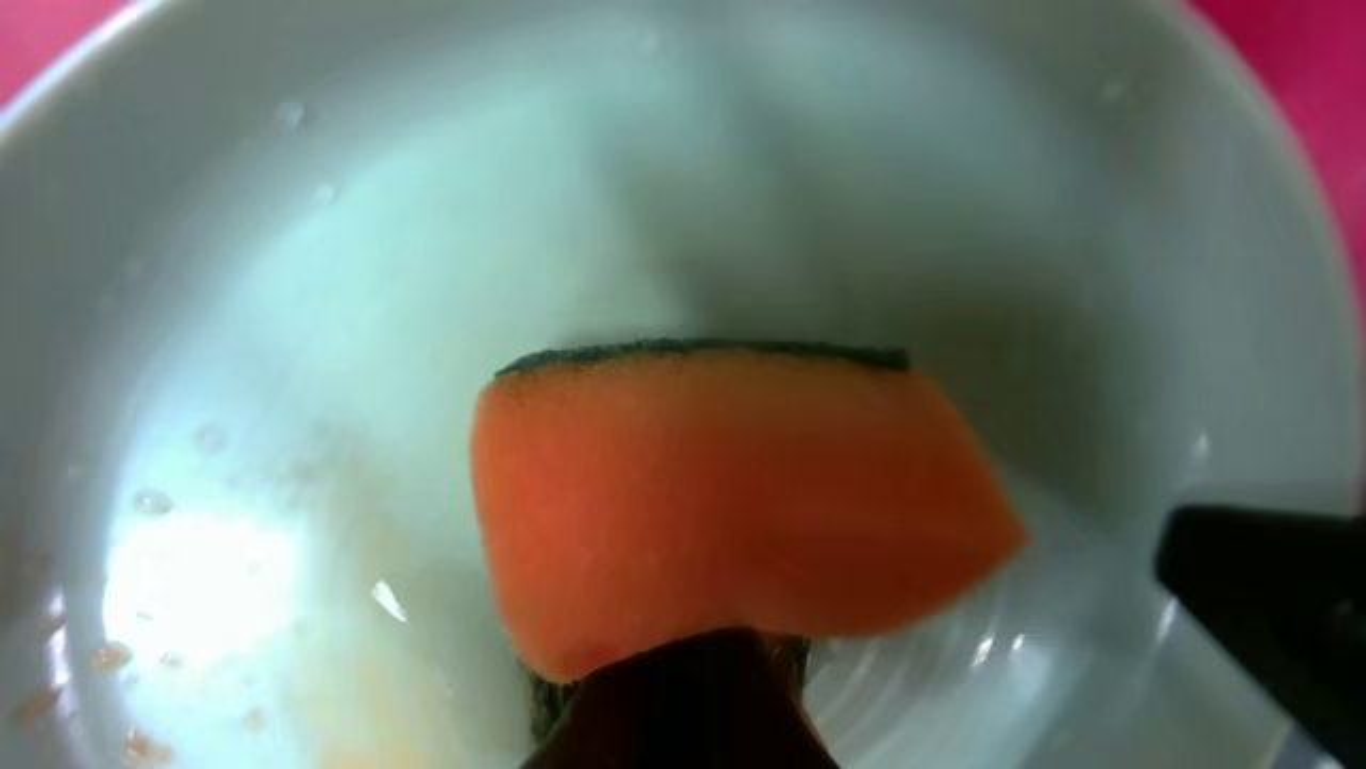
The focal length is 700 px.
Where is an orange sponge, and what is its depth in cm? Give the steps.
Position in the image: (728, 483)
Endpoints: (482, 528), (980, 452)
Apparent span = sqrt((980 - 482)^2 + (528 - 452)^2) = 504 px
Actual span: about 7.5 cm
Distance from the camera = focal length * actual span / apparent span = 700 * 7.5 / 504 = 10.4 cm
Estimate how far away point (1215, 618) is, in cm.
10.5
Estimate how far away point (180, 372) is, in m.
0.088
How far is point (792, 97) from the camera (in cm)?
9.1
